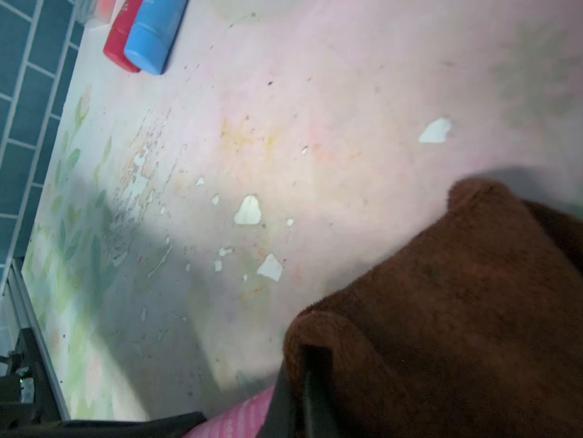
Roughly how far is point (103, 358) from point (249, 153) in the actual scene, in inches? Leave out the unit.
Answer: 8.9
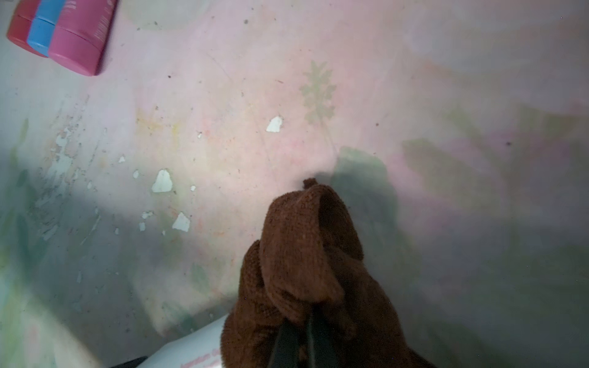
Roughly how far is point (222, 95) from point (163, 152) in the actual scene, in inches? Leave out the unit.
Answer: 2.6
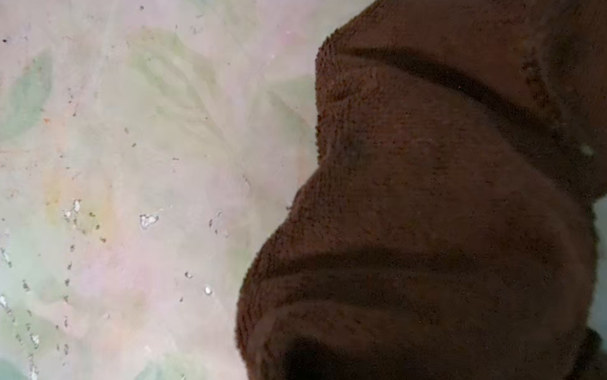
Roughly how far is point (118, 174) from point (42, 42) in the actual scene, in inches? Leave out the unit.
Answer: 2.3
